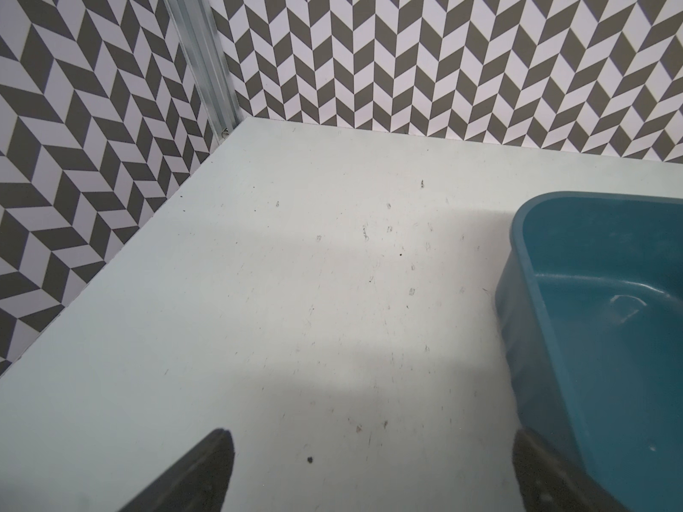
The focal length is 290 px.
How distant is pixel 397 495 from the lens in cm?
14.2

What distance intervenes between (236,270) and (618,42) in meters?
0.478

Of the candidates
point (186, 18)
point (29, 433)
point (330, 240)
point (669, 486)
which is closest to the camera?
point (669, 486)

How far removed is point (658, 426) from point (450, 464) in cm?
13.3

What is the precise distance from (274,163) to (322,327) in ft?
0.784

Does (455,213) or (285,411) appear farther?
(455,213)

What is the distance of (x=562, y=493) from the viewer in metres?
0.060

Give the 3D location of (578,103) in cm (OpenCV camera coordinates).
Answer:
(30.6, -18.5, 36.3)

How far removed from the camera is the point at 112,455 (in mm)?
164

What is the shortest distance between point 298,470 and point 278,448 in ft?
0.054

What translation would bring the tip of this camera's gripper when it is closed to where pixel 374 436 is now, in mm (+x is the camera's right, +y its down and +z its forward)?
(14, 43, 72)

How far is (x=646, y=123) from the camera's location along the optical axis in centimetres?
35.5

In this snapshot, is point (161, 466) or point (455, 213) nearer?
point (161, 466)

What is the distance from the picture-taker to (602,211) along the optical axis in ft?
0.645

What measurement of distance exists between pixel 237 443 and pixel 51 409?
0.125 m

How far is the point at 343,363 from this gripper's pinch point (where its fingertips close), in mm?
104

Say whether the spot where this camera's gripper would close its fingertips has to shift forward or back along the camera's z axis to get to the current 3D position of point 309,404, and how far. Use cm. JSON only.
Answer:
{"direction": "forward", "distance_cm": 8.6}

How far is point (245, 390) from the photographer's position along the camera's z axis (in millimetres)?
184

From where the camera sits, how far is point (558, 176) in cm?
34.9

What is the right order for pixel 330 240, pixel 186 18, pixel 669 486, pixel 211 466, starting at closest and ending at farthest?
pixel 211 466 < pixel 669 486 < pixel 330 240 < pixel 186 18

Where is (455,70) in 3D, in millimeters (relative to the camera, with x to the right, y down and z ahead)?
(151, -225, 380)

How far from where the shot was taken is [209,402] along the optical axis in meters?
0.180

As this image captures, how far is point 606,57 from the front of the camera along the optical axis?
0.333 meters

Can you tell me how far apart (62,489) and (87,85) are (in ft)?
1.042

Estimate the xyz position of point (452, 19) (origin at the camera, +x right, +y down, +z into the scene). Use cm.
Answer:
(13.6, -26.6, 35.6)

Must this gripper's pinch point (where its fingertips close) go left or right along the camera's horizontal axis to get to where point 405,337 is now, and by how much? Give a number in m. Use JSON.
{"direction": "right", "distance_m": 0.043}

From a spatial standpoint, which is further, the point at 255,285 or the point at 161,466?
the point at 255,285
